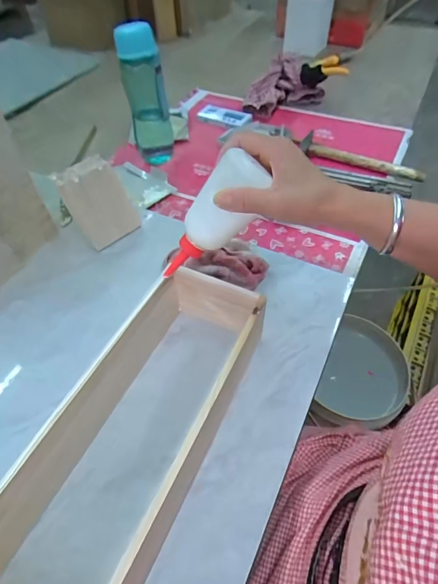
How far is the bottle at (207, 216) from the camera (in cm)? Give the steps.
Endpoints: (243, 151), (165, 277)
True span: about 15.2 cm
Span in the image = sqrt((243 - 165)^2 + (277 - 151)^2) = 148 px
Focal length: about 350 px
Depth = focal length * true span / span in the image = 350 * 15.2 / 148 = 35.9 cm
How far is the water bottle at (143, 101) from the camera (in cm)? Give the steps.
Endpoints: (130, 21), (158, 166)
True span: about 27.9 cm
Span in the image = sqrt((158 - 130)^2 + (166 - 21)^2) = 148 px
Depth = focal length * true span / span in the image = 350 * 27.9 / 148 = 66.0 cm
